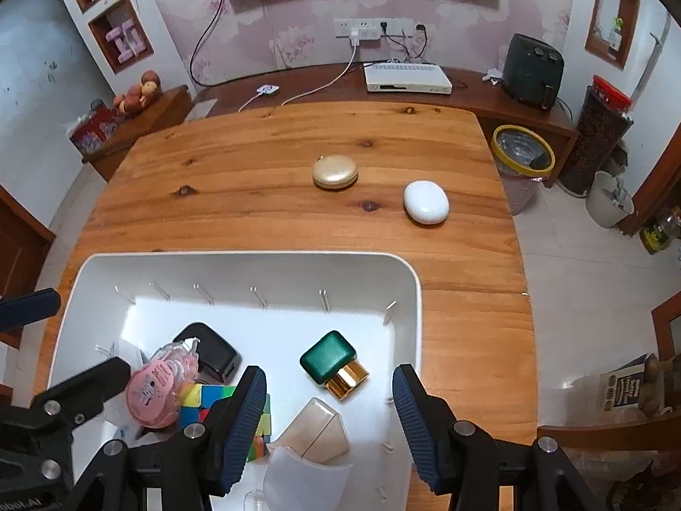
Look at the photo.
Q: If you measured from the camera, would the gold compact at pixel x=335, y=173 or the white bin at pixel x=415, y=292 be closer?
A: the white bin
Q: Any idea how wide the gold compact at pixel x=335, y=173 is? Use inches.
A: roughly 2.1in
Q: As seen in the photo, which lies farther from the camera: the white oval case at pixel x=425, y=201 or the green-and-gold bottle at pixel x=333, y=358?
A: the white oval case
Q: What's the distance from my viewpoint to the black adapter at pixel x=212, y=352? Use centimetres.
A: roughly 22.9cm
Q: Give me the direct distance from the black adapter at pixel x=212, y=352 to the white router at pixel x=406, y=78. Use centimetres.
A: roughly 111.8cm
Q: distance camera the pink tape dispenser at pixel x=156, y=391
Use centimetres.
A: roughly 17.4cm
